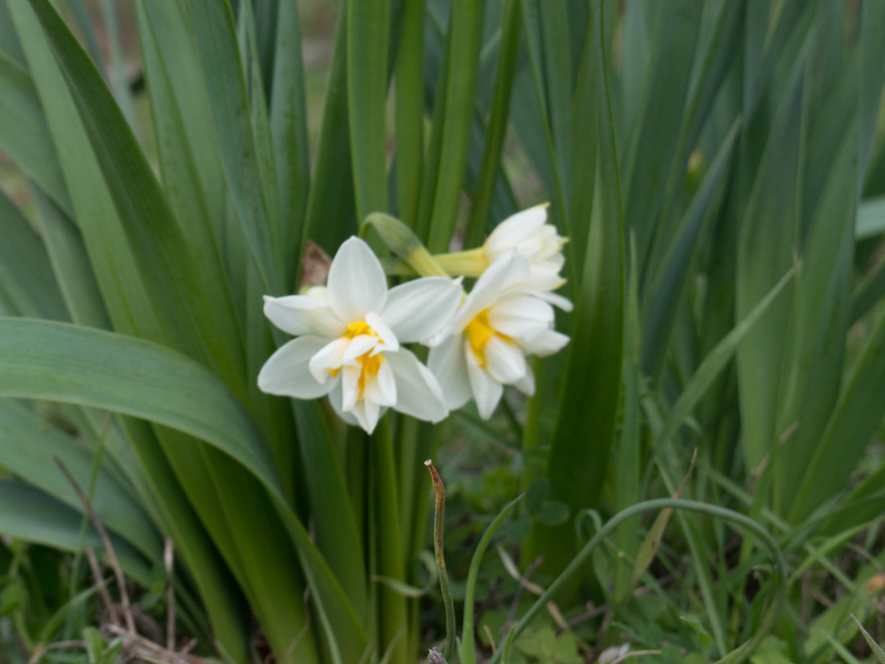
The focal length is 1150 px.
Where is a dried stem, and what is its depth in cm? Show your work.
Position in the image: (442, 558)
Endpoints: (428, 459), (451, 655)
Apparent size = √((451 - 428)² + (655 - 459)²) = 197 px
Actual size ≈ 3.6 cm
Depth = focal length · actual size / apparent size = 1150 · 3.6 / 197 = 21.0 cm
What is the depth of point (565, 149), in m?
0.279
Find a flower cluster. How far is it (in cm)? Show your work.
Position in the image: (427, 316)
Endpoints: (258, 375), (562, 284)
Apparent size = √((562 - 258)² + (375 - 284)²) = 317 px
Actual size ≈ 6.5 cm
Depth = focal length · actual size / apparent size = 1150 · 6.5 / 317 = 23.6 cm
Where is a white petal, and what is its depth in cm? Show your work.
Position in the image: (356, 282)
Endpoints: (356, 238), (356, 320)
Apparent size = 320 - 238 = 82 px
Actual size ≈ 1.6 cm
Depth = focal length · actual size / apparent size = 1150 · 1.6 / 82 = 22.4 cm
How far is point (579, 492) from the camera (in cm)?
27.9
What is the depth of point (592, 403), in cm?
26.2
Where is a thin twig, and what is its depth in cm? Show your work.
Position in the image: (107, 545)
Endpoints: (57, 457), (136, 632)
Apparent size = √((136 - 57)² + (632 - 457)²) = 192 px
Actual size ≈ 4.7 cm
Depth = focal length · actual size / apparent size = 1150 · 4.7 / 192 = 28.2 cm
